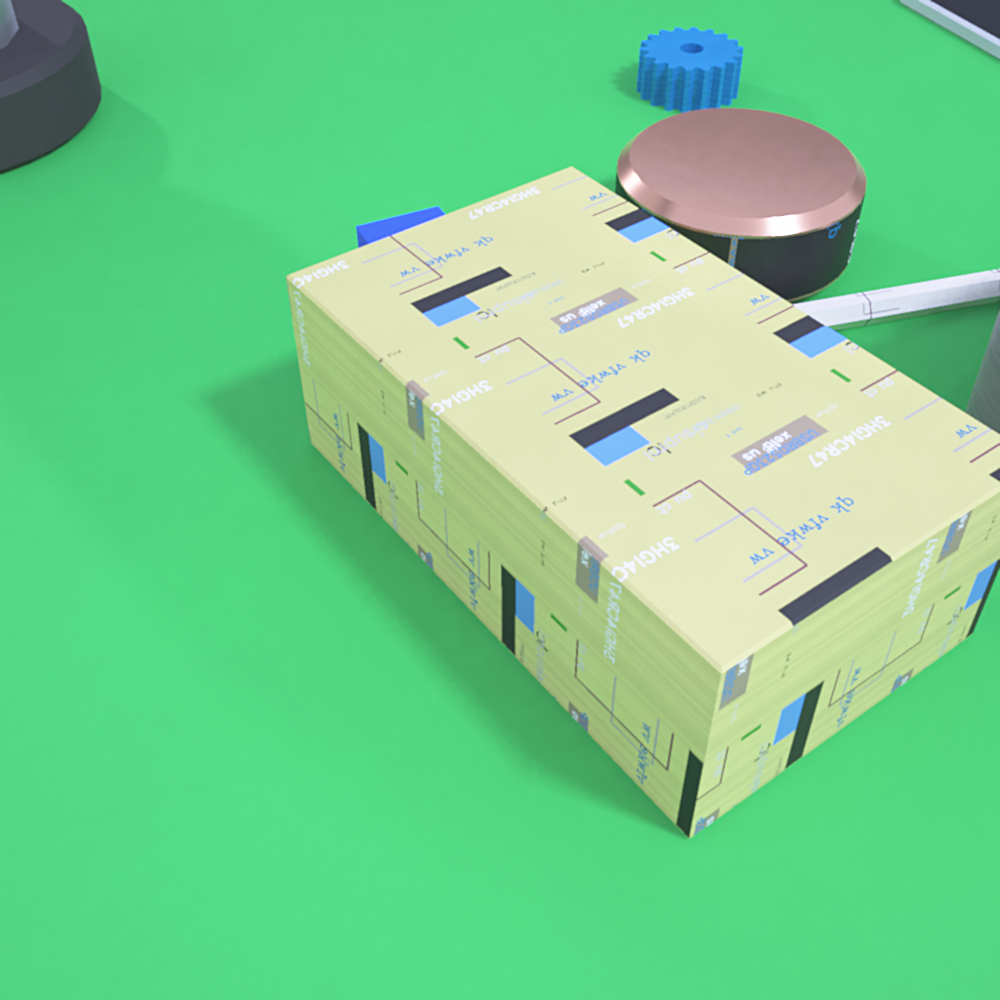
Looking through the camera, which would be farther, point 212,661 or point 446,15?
point 446,15

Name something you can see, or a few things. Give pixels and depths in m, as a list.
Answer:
- can (751, 193): 0.397 m

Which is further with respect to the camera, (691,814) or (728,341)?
(728,341)

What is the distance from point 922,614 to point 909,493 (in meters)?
0.033

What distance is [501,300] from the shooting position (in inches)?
12.21

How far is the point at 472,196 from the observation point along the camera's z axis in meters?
0.465

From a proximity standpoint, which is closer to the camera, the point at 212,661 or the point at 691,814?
the point at 691,814

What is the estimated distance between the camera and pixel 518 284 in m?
0.315

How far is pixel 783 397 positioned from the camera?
28.1 cm

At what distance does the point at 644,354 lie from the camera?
0.962 ft

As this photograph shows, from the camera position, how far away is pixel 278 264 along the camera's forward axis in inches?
16.99

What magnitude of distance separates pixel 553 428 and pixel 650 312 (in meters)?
0.052

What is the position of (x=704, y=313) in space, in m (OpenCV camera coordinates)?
(0.052, -0.047, 0.306)

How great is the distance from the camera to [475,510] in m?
0.284

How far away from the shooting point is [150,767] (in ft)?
0.917

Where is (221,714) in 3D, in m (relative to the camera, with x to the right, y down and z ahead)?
(-0.067, 0.052, 0.290)

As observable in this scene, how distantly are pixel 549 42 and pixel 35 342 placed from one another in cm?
29.3

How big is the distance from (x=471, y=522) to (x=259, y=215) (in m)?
0.219
